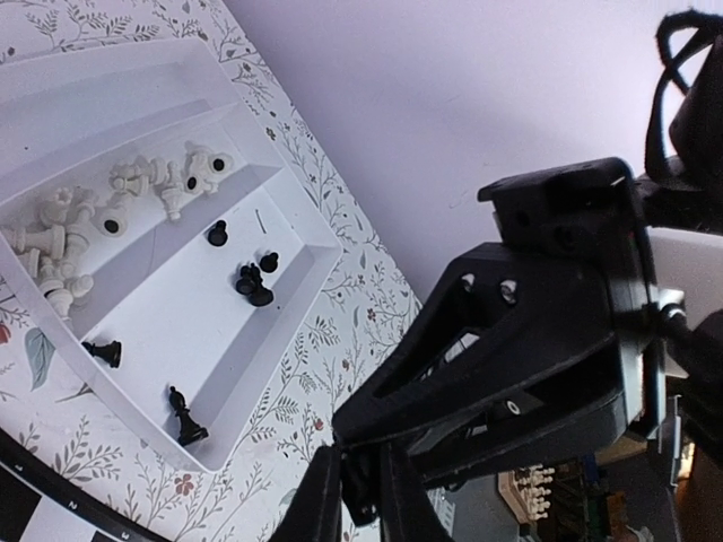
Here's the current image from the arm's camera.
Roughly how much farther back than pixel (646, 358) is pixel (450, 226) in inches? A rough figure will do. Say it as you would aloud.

Nineteen inches

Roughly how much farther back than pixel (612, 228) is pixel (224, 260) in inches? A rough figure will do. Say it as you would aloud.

Eight inches

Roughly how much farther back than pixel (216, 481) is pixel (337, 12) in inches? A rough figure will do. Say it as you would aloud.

Ten inches

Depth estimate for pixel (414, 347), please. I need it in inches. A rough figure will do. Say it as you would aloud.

Five inches

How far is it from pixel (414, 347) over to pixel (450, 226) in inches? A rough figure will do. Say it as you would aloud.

Twenty inches

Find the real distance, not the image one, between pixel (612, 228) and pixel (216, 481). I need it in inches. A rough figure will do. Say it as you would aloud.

Ten inches

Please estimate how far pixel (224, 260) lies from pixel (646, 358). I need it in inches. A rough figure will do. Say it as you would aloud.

Eleven inches

